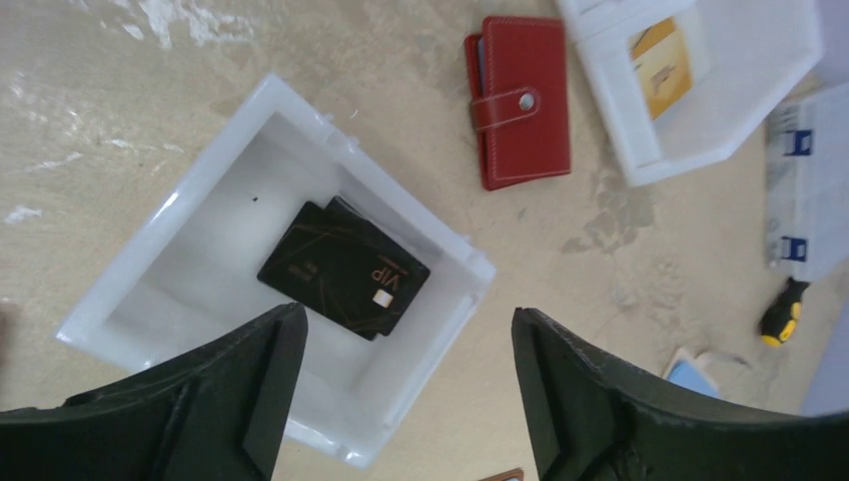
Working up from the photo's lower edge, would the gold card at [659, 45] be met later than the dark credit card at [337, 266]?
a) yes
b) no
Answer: a
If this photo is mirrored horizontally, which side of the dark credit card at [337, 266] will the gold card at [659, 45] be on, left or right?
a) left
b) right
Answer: a
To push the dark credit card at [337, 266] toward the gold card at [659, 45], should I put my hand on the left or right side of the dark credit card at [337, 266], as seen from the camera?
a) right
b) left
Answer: b
